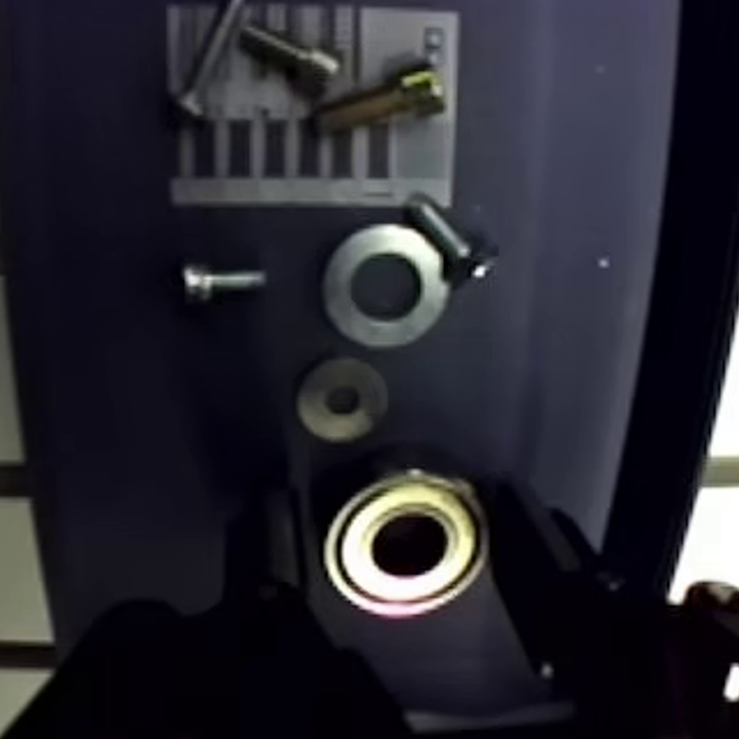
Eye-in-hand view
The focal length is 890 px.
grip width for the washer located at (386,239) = 2.3 centimetres
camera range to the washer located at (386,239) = 15.4 centimetres
